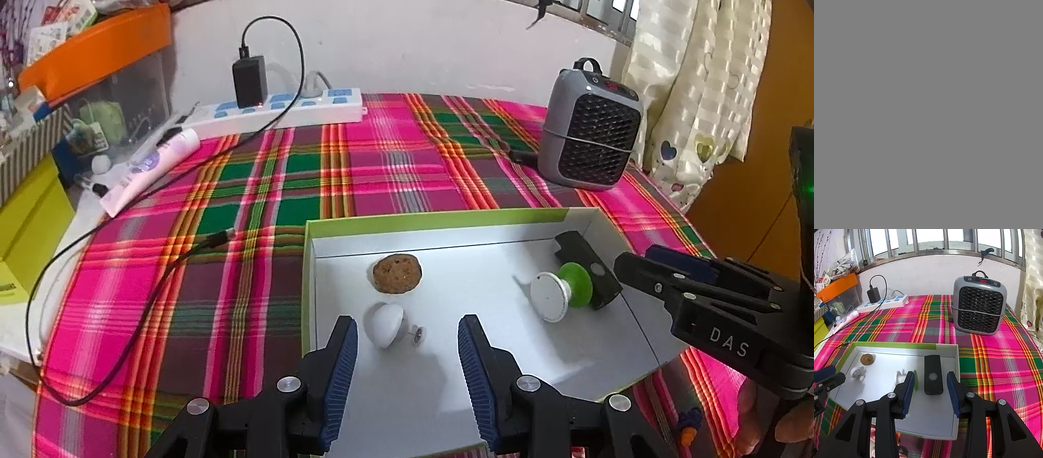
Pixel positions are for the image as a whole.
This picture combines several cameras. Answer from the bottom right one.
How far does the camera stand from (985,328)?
0.707 feet

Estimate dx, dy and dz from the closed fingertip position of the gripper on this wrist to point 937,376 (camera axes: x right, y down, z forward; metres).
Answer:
(0.011, 0.007, 0.026)

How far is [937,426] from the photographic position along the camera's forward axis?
118 mm

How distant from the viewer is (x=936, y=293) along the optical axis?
1.635 feet

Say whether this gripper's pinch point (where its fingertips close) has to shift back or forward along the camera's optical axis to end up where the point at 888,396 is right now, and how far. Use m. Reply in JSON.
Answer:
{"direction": "back", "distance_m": 0.055}

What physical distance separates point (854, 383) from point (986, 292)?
1.037 feet

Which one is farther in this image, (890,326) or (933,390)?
(890,326)

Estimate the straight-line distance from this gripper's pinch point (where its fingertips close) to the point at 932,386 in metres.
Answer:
0.025

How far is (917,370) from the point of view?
0.189m

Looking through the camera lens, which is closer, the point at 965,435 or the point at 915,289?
the point at 965,435

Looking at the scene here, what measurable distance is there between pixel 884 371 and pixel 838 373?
0.305 ft

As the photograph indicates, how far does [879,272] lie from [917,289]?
0.781 feet

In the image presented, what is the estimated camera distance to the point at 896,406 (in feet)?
0.226

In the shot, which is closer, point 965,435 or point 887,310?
point 965,435

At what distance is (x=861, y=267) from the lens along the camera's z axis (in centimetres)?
41.7

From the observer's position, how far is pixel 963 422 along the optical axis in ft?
0.388

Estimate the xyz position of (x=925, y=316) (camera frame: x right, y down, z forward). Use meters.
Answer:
(-0.008, -0.082, 0.318)

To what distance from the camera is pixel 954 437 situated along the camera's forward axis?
8.1 centimetres

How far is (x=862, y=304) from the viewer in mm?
437

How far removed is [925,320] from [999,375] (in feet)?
0.774

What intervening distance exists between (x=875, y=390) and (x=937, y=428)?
124 millimetres

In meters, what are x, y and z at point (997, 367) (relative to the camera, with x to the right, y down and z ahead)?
(0.133, 0.046, 0.176)

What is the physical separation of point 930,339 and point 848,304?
21.07 inches

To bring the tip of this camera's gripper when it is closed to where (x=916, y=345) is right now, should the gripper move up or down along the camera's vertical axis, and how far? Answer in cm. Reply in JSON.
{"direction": "up", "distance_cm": 3.7}

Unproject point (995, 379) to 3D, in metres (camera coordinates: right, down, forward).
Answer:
(0.117, 0.063, 0.157)

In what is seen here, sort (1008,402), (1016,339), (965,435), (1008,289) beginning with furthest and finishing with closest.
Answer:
(1008,289), (1016,339), (1008,402), (965,435)

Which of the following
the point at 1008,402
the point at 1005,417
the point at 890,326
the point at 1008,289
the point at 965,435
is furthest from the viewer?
the point at 1008,289
